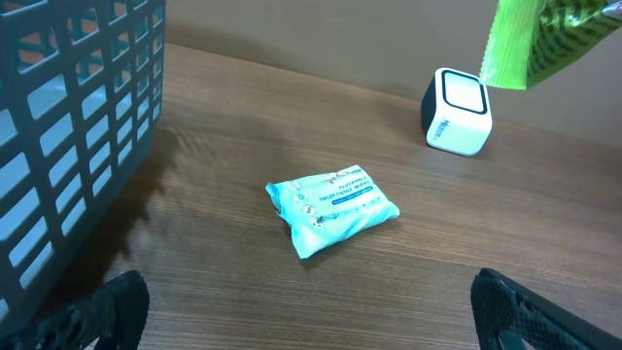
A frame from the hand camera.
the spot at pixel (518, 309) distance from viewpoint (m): 0.07
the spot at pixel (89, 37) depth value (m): 0.17
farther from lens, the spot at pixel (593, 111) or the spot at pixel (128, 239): spot at pixel (593, 111)
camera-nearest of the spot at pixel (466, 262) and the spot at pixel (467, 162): spot at pixel (466, 262)
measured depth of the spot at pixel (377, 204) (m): 0.32
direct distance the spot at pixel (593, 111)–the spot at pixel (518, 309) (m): 0.75
